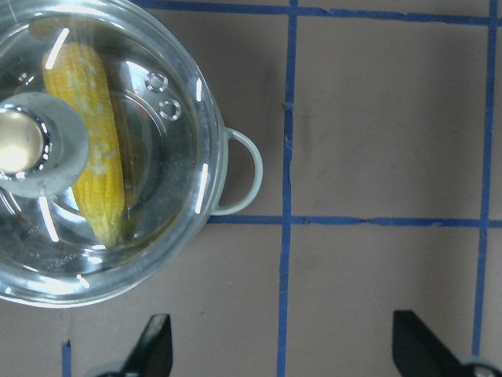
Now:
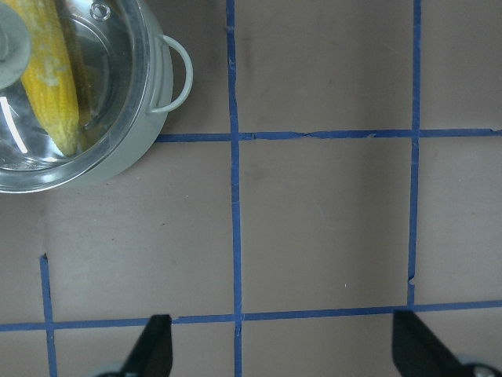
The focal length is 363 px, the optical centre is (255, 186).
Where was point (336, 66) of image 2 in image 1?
[401, 148]
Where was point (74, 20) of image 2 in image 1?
[126, 96]
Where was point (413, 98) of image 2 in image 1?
[483, 186]
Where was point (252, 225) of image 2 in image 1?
[300, 317]
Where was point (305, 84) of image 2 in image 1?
[366, 166]
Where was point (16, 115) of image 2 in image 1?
[54, 199]
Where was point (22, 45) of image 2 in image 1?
[79, 148]
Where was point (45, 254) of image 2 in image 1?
[68, 341]
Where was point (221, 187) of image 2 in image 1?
[269, 274]
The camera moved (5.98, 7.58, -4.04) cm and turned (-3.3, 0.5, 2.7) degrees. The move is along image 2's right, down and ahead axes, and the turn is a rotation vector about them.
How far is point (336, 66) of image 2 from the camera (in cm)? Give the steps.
Match in image 1: (401, 148)
Lens distortion: small
Corrected for the turn = (401, 148) rotated by (3.3, -0.5, -2.7) degrees = (396, 120)
Shift in x = 396 - 336 = 60 px
Pixels from centre = 396 - 255 = 141 px
Depth = (focal length · move right - pixels from centre · move ahead) / shift = (363 · 5.98 - 141 · (-4.04)) / 60 = (2170.74 - (-569.64)) / 60 = 2740.38 / 60 = 45.7 cm
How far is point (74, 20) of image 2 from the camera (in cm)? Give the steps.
Match in image 1: (126, 96)
Lens distortion: small
Corrected for the turn = (126, 96) rotated by (3.3, -0.5, -2.7) degrees = (116, 80)
Shift in y = 80 - 20 = 60 px
Pixels from centre = 80 - 186 = -106 px
Depth = (focal length · move down - pixels from centre · move ahead) / shift = (363 · 7.58 - (-106) · (-4.04)) / 60 = (2751.54 - 428.24) / 60 = 2323.3 / 60 = 38.7 cm
